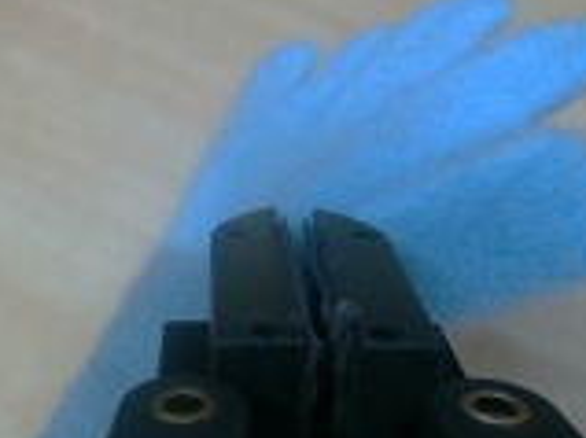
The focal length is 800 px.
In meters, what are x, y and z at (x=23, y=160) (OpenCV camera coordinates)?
(-0.079, -0.017, 0.228)

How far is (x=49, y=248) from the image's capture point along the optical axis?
0.687 ft

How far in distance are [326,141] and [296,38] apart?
0.05m

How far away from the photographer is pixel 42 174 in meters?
0.22

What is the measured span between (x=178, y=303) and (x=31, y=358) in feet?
0.13

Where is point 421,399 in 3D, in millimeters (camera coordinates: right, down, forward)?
(12, 17, 76)

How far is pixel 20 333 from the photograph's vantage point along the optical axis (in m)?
0.20

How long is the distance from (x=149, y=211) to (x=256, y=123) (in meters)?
0.04

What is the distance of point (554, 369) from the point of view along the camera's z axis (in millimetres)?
177

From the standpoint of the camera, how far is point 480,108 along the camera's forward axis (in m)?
0.20

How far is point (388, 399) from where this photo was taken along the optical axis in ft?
0.25

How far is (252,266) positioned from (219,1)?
180 millimetres

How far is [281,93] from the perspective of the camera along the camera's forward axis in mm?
223

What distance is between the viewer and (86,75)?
0.24m

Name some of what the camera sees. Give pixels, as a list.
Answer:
- blue glove (429,126)
